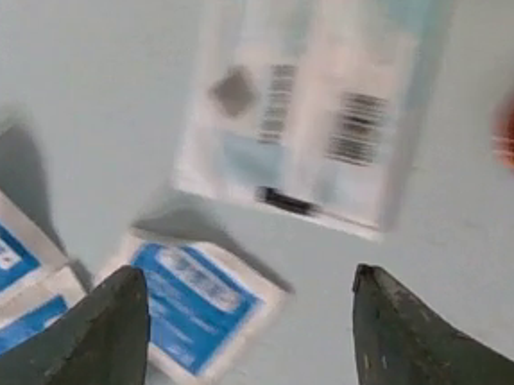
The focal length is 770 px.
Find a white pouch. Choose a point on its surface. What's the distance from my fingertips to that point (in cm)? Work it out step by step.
Where the fingertips would meet: at (249, 281), depth ≈ 14.9 cm
White pouch: at (215, 301), depth ≈ 23.3 cm
Ahead = object depth - fingertip depth = 23.3 - 14.9 = 8.4 cm
Right of the fingertips ≈ -1.0 cm
Down from the fingertips ≈ 1.6 cm
Distance = √(ahead² + right² + down²) = √(8.4² + (-1.0)² + 1.6²) = 8.6 cm
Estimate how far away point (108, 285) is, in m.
0.132
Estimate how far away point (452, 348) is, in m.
0.101
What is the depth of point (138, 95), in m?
0.222
